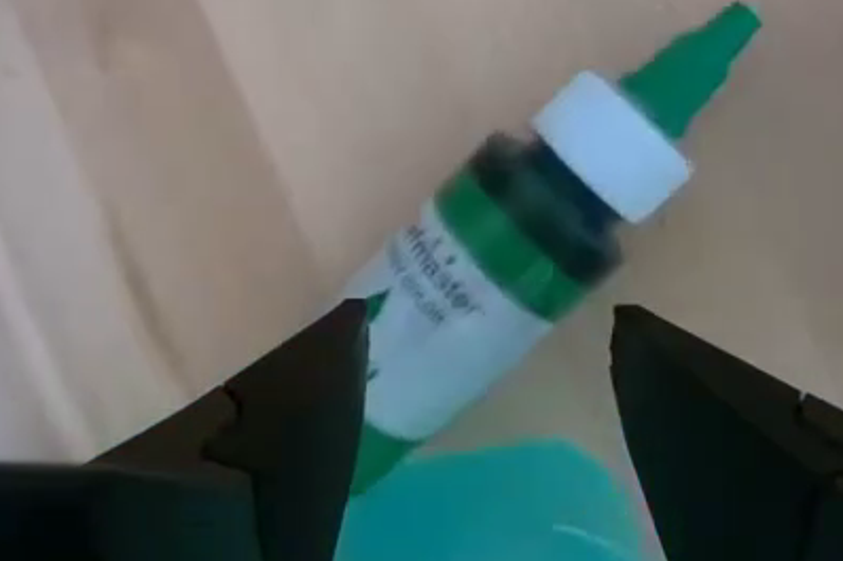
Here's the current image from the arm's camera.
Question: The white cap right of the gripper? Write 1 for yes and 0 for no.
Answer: 1

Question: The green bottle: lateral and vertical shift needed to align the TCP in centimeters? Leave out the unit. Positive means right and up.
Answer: +0.4, +0.9

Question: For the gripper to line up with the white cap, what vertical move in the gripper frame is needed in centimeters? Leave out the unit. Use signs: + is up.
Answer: +2.9

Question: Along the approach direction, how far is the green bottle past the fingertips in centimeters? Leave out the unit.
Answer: 0.9

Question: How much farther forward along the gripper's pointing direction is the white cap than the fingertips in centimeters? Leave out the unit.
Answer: 1.4

